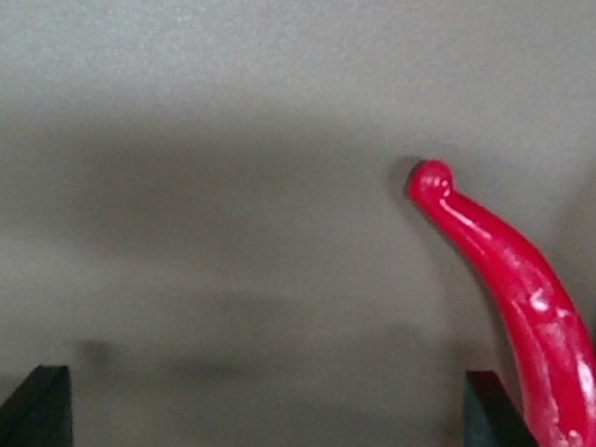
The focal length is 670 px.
Prompt: How far off is the chili at pixel (521, 305) from whoever took this picture? No need to be exact.
Response: about 0.17 m

Prompt: Across and up/down, how far is the chili at pixel (521, 305) from where the TCP is pointing? No need to be exact.
Response: right by 0.06 m, up by 0.02 m

